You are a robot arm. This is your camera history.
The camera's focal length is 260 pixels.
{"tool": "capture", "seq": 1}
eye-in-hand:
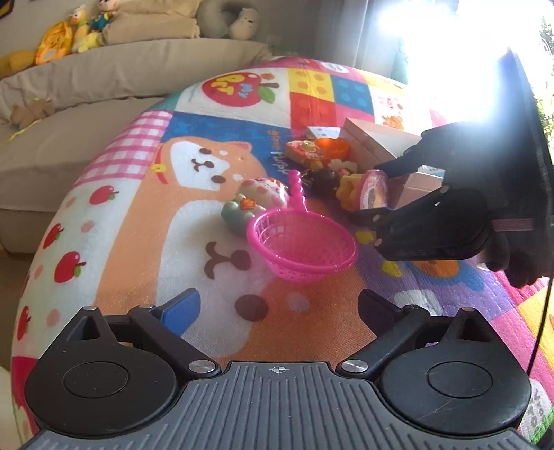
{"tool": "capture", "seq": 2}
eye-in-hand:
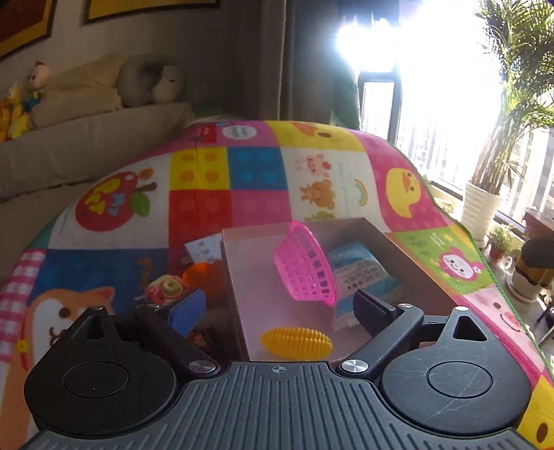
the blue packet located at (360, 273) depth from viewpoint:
0.270 metres
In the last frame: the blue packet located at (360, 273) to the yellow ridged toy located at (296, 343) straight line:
0.112 metres
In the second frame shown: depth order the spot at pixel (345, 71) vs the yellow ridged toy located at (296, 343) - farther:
the spot at pixel (345, 71)
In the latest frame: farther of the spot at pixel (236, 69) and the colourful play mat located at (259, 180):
the spot at pixel (236, 69)
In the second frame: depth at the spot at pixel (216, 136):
0.478 metres
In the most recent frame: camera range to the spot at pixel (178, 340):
0.073 metres
